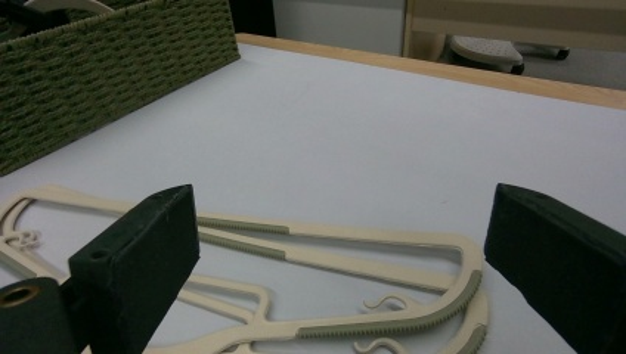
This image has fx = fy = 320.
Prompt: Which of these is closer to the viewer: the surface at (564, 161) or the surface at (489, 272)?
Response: surface at (489, 272)

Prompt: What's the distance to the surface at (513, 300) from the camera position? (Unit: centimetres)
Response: 19.6

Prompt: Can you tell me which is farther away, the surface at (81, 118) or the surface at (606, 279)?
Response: surface at (81, 118)

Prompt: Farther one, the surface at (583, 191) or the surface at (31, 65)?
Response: surface at (31, 65)

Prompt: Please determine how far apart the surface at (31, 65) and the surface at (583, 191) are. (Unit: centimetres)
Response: 54.3

